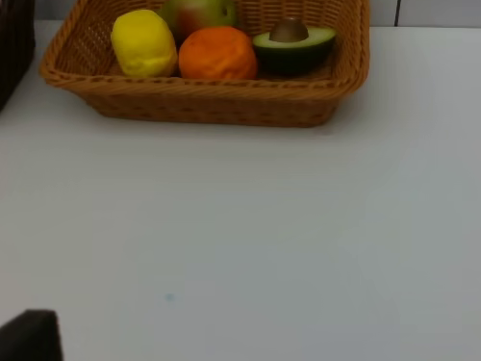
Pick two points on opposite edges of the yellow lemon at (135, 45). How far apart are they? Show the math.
Physical span ≈ 5.6 cm
Edges: (115, 50), (173, 38)
Apparent span = √((173 − 115)² + (50 − 38)²) = 59 px
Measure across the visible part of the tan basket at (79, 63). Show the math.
Physical span ≈ 29.5 cm
Edges: (50, 45), (369, 52)
Apparent span = √((369 − 50)² + (52 − 45)²) = 319 px
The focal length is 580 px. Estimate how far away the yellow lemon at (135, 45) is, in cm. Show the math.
Distance = focal length × physical span / apparent span = 580 × 5.6 / 59 = 55.1 cm
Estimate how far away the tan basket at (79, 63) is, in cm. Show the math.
Distance = focal length × physical span / apparent span = 580 × 29.5 / 319 = 53.6 cm
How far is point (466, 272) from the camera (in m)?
0.444
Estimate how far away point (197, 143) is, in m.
0.554
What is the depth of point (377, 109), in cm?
57.9
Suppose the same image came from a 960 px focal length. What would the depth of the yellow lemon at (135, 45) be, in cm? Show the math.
Distance = focal length × physical span / apparent span = 960 × 5.6 / 59 = 91.1 cm
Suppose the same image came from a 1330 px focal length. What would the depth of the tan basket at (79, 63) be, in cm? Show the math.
Distance = focal length × physical span / apparent span = 1330 × 29.5 / 319 = 123.0 cm
